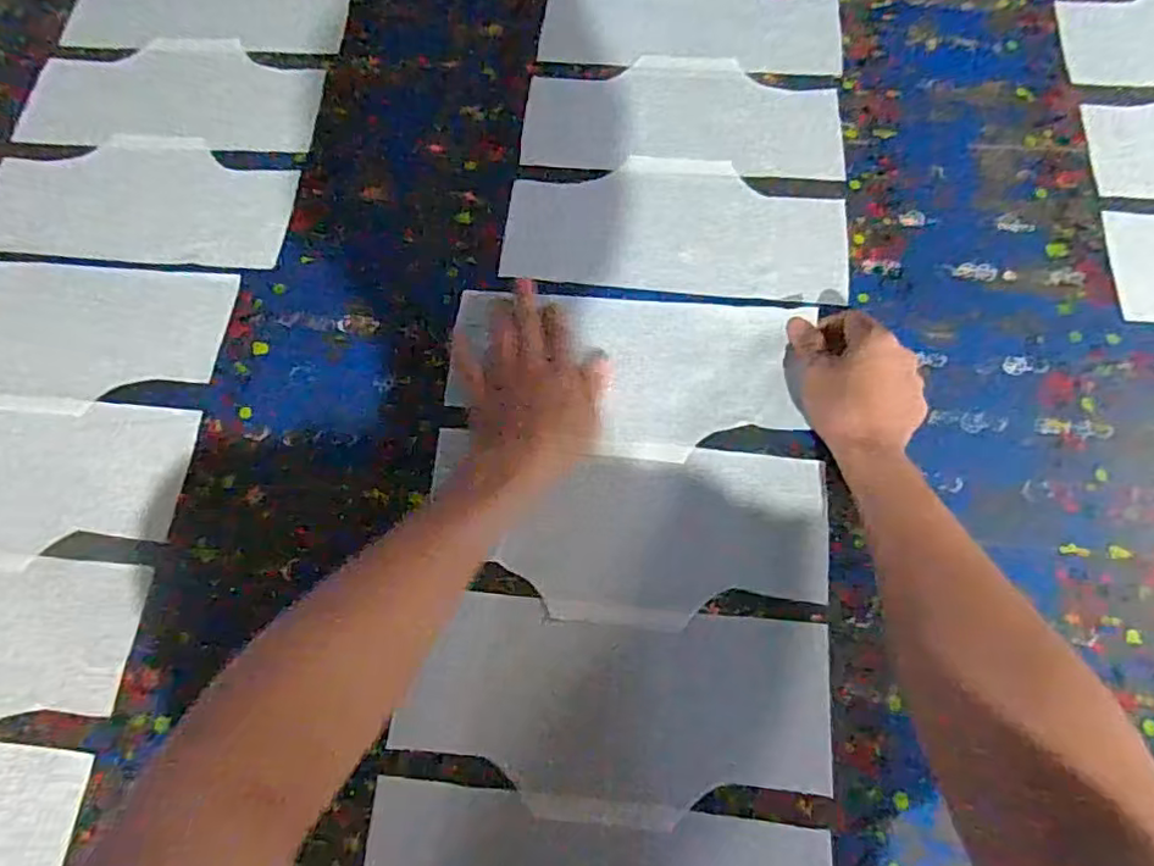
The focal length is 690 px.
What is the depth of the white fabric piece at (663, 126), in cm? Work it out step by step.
Edge pixels: (526, 108), (841, 124)
True size ≈ 29.7 cm
Size in the image = √((841 − 526)² + (124 − 108)²) = 315 px
Depth = focal length × true size ÷ size in the image = 690 × 29.7 ÷ 315 = 65.1 cm
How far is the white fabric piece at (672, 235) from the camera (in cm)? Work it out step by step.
Edge pixels: (507, 218), (849, 246)
True size ≈ 29.9 cm
Size in the image = √((849 − 507)² + (246 − 218)²) = 343 px
Depth = focal length × true size ÷ size in the image = 690 × 29.9 ÷ 343 = 60.1 cm
